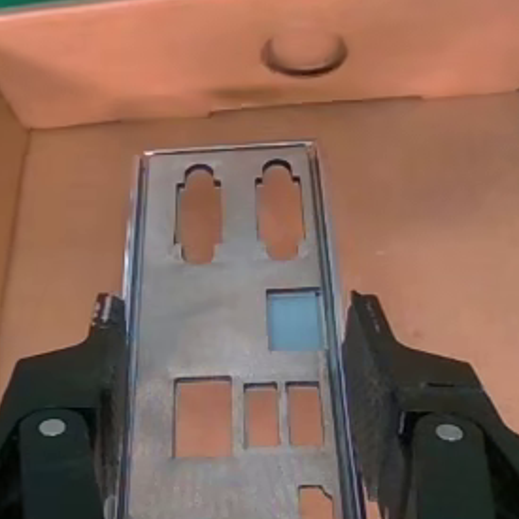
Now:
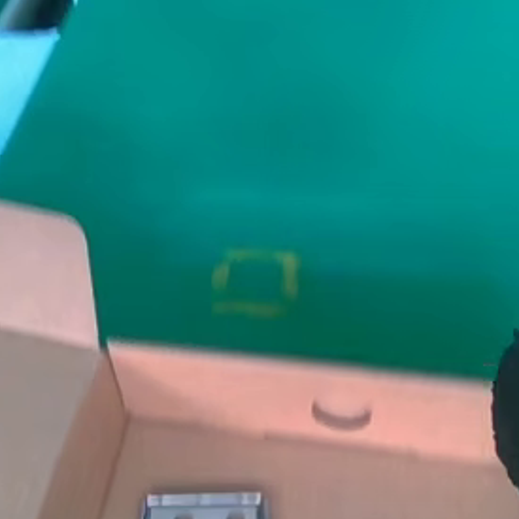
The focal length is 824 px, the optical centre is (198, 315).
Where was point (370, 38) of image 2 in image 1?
out of view
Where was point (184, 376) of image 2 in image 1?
[77, 44]
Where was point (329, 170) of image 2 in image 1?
out of view
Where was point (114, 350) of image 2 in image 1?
out of view
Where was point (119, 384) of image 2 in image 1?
out of view
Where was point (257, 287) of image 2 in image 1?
out of view
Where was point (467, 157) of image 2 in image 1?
out of view
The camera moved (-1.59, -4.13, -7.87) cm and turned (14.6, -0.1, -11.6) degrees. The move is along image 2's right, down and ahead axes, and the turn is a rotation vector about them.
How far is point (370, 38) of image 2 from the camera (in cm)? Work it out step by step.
Match in image 1: out of view, so can't triangulate
Depth ≈ 47.7 cm
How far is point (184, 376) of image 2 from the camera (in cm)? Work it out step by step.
Match in image 1: (77, 44)
Lens distortion: small
Without the rotation = (77, 44) rotated by (-14.6, 0.1, 11.6) degrees = (118, 244)
Parallax in y = 244 - 376 = -132 px
Pixels from centre = 244 - 315 = -71 px
Depth = (focal length × move down - pixels from centre × move ahead) / parallax = (824 × (-4.13) - (-71) × (-7.87)) / (-132) = (-3403.12 - 558.77) / (-132) = -3961.89 / (-132) = 30.0 cm
